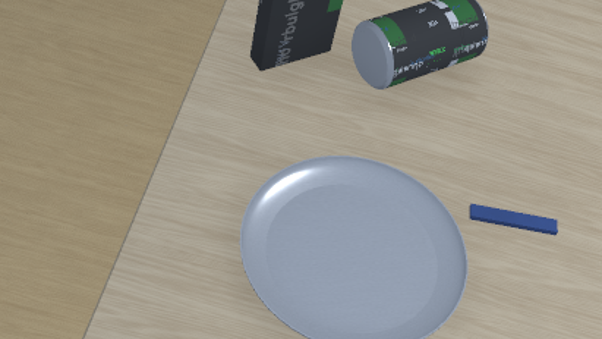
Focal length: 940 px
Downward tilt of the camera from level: 51°
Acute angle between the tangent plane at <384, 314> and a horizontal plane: 0°
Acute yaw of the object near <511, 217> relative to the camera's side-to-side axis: 6°
